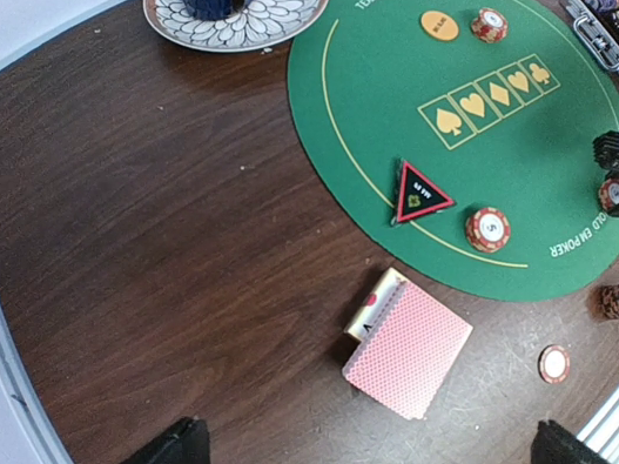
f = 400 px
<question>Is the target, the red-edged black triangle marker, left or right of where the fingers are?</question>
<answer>right</answer>
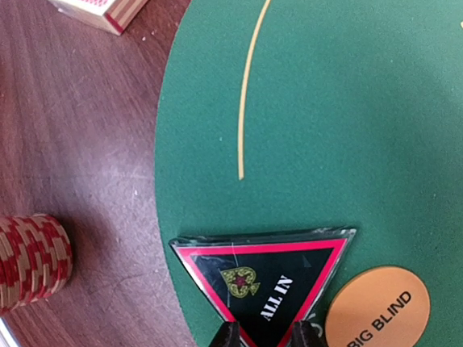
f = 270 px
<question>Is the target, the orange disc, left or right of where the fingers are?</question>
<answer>right</answer>
